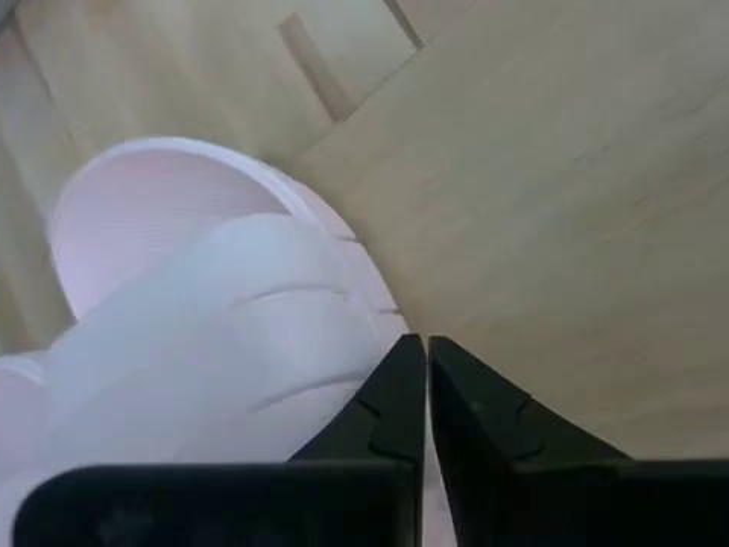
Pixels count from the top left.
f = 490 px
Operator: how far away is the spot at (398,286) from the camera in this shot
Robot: 15 centimeters
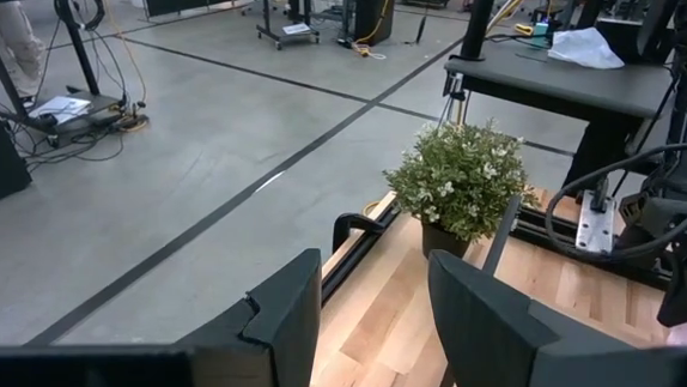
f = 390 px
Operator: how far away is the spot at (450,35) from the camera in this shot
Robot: 477 centimeters
